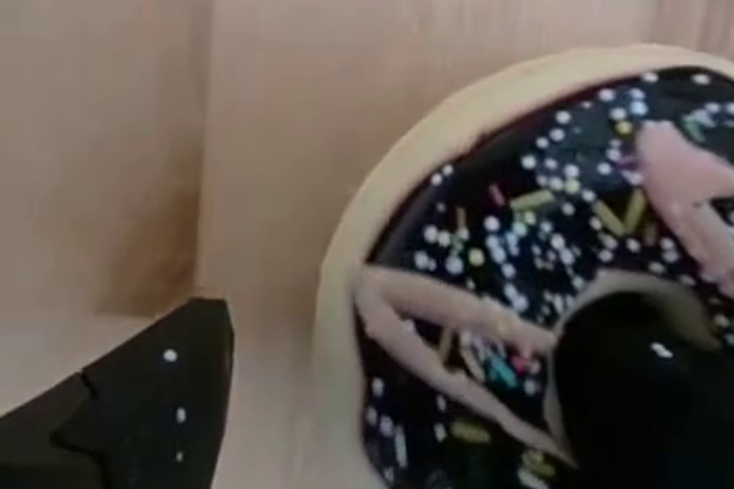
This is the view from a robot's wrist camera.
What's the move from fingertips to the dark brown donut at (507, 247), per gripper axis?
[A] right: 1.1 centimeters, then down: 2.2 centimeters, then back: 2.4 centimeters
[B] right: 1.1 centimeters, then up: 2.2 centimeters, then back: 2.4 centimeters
B
